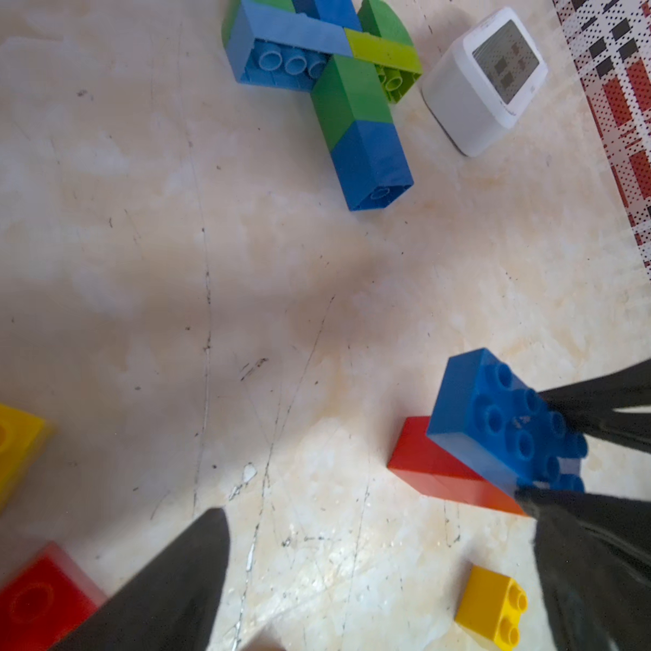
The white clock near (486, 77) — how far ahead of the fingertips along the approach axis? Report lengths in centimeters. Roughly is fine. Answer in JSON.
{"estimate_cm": 27}
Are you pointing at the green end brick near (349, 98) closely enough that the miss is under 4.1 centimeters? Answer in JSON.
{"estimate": false}
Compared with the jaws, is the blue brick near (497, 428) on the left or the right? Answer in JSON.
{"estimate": "right"}
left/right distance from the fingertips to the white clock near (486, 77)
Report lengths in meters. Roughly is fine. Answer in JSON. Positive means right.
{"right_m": 0.08}
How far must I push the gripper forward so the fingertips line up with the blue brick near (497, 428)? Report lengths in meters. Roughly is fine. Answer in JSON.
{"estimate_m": 0.03}
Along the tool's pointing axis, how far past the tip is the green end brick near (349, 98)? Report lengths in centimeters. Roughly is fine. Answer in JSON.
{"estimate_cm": 18}
